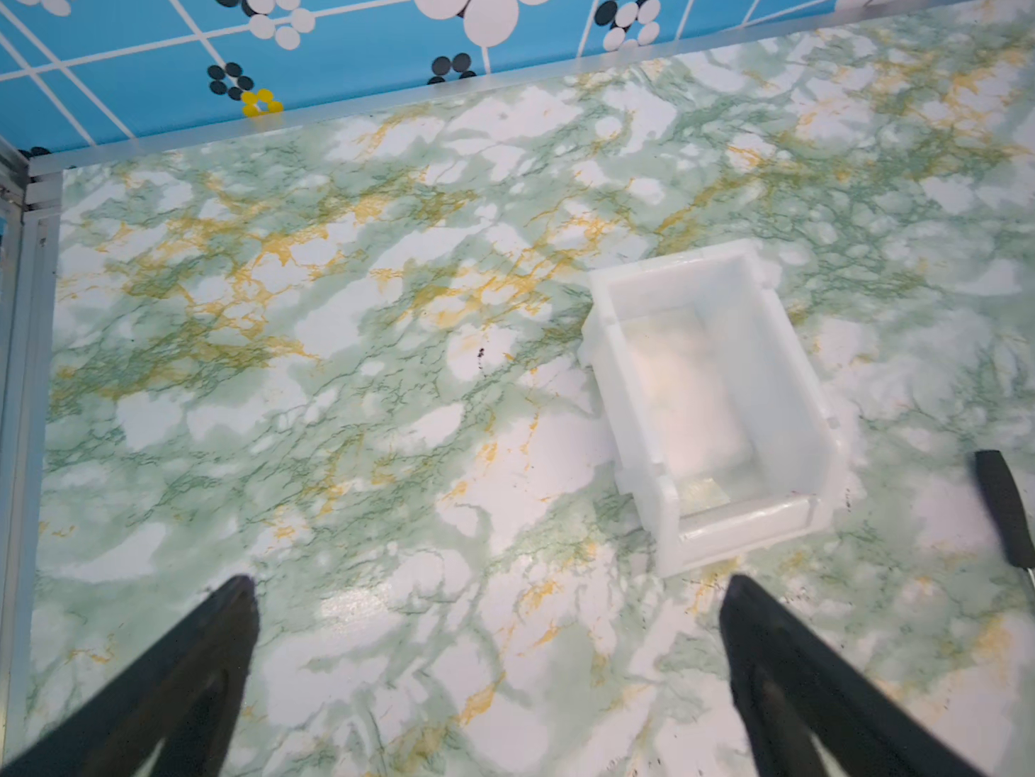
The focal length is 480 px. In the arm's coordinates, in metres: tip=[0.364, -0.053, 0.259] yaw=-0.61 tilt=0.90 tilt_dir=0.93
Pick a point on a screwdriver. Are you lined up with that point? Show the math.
Screwdriver: at (992, 471)
Spot straight below the gripper: (464, 574)
Error right in the image ≈ 0.379 m
Error up in the image ≈ 0.057 m
Image right, in the arm's axes = (cos(yaw), sin(yaw)) = (cos(-0.61), sin(-0.61)) = (0.820, -0.573)
Image up, in the arm's axes = (-sin(yaw), cos(yaw)) = (0.573, 0.820)
Move = error right × image right + error up × image up = 0.379 × (0.820, -0.573) + 0.057 × (0.573, 0.820) = (0.343, -0.170) m
New position = tip + move = (0.364, -0.053) + (0.343, -0.170) = (0.707, -0.223) m
Length of the move = √(0.343² + (-0.170)²) = 0.383 m
Lined up (within 0.02 m)? 0.383 ≥ 0.02, so no
